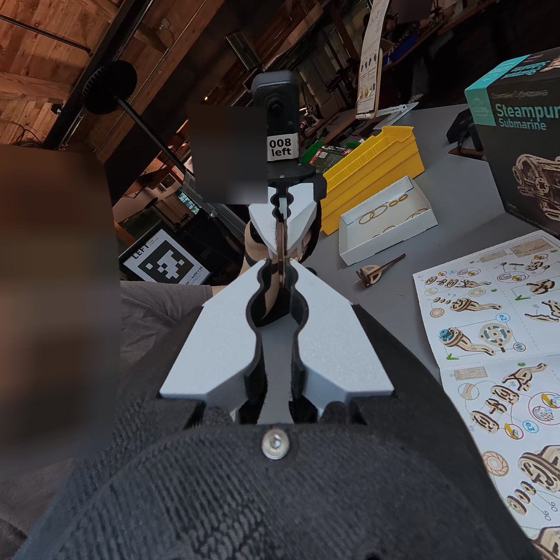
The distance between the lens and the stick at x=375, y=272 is 0.390 m.
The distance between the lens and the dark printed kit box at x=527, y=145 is 0.216 m.
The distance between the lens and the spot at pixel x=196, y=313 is 0.092 m.
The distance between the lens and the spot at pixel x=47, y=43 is 2.779 m.
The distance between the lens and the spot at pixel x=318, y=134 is 2.170 m.
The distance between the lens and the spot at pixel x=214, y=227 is 1.559 m.
